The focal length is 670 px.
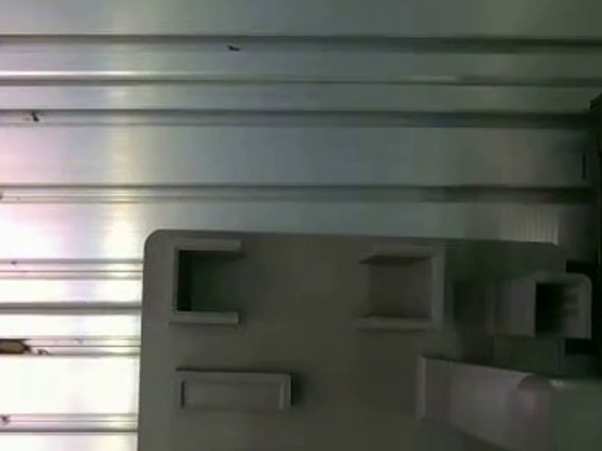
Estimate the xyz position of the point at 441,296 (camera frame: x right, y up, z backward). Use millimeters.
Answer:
(63, -33, -313)

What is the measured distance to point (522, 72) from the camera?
38.2cm

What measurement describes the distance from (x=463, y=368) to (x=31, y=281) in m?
0.215

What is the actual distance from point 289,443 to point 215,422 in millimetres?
39

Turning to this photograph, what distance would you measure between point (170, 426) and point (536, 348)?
192 mm

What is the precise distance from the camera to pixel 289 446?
0.332 metres

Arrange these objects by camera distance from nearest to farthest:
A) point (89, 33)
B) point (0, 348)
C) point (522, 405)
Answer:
point (522, 405), point (0, 348), point (89, 33)

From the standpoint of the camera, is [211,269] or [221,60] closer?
[211,269]

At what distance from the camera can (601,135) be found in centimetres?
36.1

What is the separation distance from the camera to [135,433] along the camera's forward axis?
1.077 ft

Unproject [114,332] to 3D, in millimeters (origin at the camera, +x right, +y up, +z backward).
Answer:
(-96, -55, -335)

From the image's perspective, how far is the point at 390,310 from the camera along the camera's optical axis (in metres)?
0.348

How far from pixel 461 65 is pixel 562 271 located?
0.394ft

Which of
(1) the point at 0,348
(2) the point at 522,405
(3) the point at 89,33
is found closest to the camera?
(2) the point at 522,405

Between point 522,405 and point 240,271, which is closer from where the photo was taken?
point 522,405

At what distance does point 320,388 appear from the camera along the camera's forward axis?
1.109ft

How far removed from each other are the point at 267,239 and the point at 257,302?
1.28 inches

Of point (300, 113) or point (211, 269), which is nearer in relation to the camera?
point (211, 269)

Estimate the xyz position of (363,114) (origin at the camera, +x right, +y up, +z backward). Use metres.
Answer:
(0.032, 0.057, -0.369)

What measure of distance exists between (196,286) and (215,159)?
68mm

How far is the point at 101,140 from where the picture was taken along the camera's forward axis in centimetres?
34.8

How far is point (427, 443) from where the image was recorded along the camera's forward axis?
0.342 m

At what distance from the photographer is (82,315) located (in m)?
0.334
